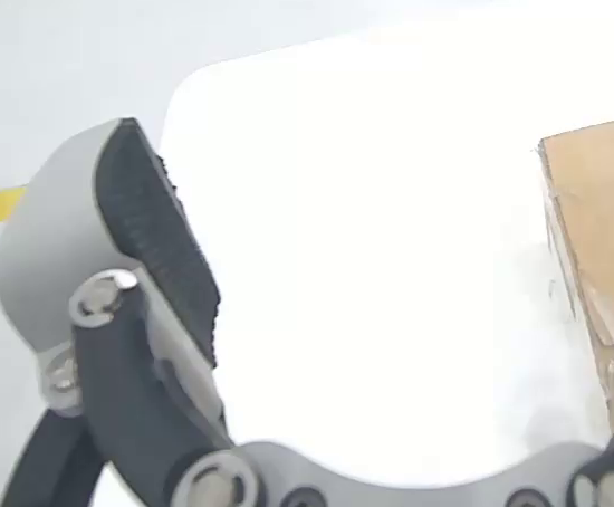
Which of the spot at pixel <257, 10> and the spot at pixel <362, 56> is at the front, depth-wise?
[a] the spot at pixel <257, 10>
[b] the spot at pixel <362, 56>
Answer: b
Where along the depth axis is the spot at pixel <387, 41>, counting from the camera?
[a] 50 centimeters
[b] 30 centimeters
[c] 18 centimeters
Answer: a
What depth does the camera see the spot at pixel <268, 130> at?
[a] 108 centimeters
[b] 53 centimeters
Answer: b
